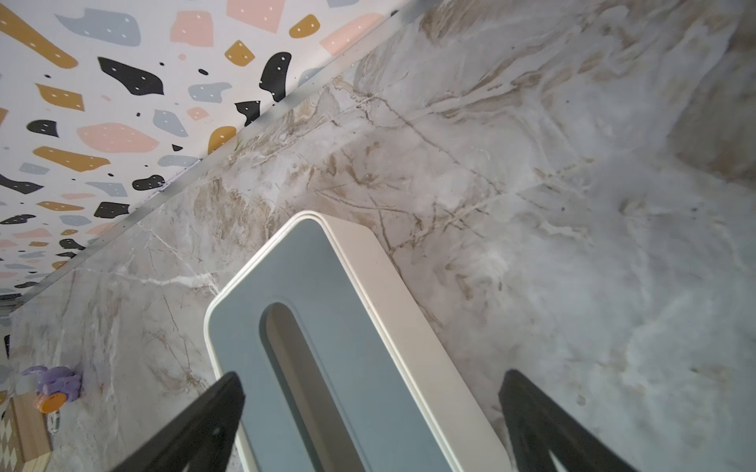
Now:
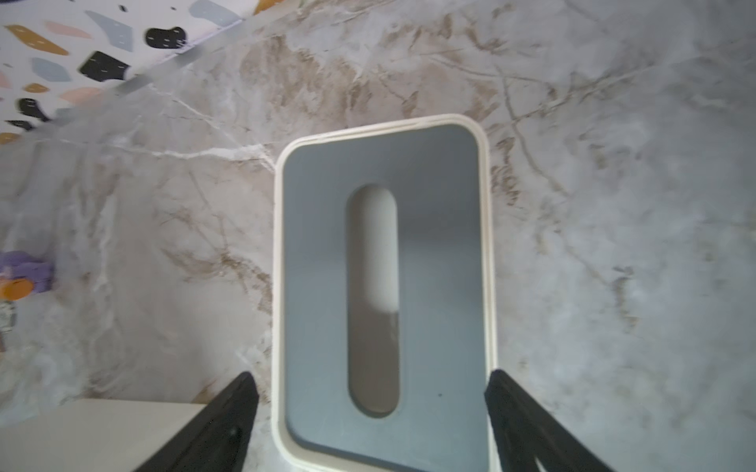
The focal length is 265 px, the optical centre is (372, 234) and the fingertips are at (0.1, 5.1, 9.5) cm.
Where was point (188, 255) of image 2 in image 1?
[165, 372]
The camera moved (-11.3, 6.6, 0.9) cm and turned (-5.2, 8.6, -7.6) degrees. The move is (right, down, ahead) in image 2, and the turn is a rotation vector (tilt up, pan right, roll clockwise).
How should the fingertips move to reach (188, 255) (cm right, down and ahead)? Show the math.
In image 1: (165, 372)
Lens distortion: small
Corrected for the turn = (165, 372) rotated by (5.2, -8.6, 7.6) degrees = (85, 327)
Parallax in x = 85 − 188 = -103 px
Pixels from centre = 85 − 372 = -287 px
Depth = (focal length × move right − pixels from centre × move ahead) / parallax = (265 × (-11.3) − (-287) × 0.9) / (-103) = (-2994.5 − (-258.3)) / (-103) = -2736.2 / (-103) = 26.6 cm
Right of the camera ≈ -18.5 cm
Down from the camera ≈ 1.9 cm
From the fingertips = (right, down, depth) − fingertips = (-18.5, 1.9, 26.6) − (0.1, 5.1, 9.5) = (-18.6, -3.2, 17.1) cm
Between the fingers? no
